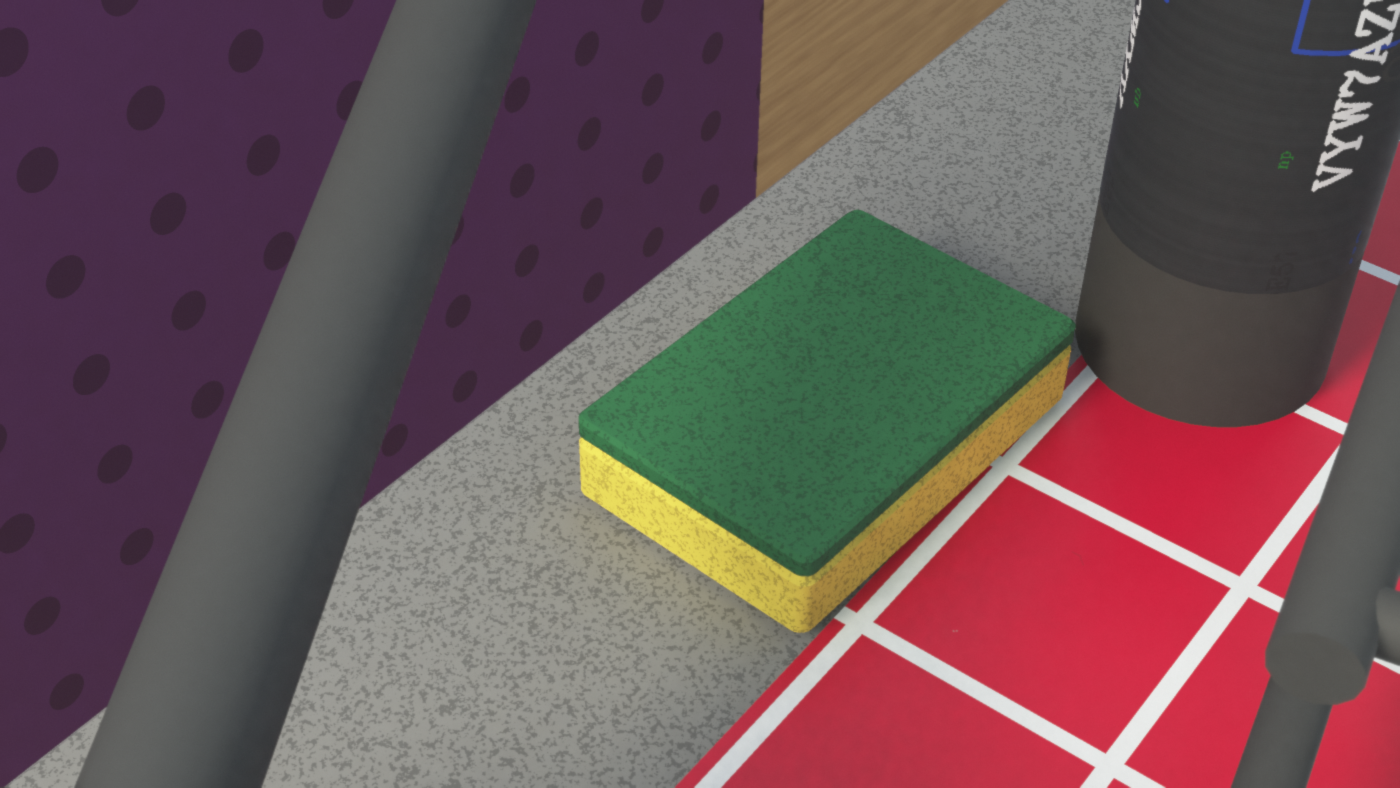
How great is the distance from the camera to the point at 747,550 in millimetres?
404

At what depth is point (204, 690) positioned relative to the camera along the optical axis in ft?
0.82

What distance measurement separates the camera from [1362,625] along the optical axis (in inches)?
8.49

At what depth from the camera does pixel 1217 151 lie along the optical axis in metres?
0.41

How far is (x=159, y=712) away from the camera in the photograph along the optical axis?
24.7cm

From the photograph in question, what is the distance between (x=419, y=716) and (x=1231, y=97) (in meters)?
0.20

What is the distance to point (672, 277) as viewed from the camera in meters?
0.49

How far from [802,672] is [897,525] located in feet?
0.13

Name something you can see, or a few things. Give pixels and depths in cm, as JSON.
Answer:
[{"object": "sponge", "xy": [824, 415], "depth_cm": 42.3}]

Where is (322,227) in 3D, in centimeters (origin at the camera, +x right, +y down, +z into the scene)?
(-5.6, -2.5, 29.6)

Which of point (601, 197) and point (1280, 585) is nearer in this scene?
point (1280, 585)

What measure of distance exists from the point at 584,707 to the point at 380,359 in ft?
0.43

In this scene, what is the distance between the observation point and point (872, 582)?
42.1cm

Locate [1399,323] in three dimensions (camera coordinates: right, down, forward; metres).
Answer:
(0.089, -0.009, 0.253)

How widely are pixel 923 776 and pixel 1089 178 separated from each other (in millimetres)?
202

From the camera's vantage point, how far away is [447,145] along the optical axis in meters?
0.31

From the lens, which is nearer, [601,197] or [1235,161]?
[1235,161]
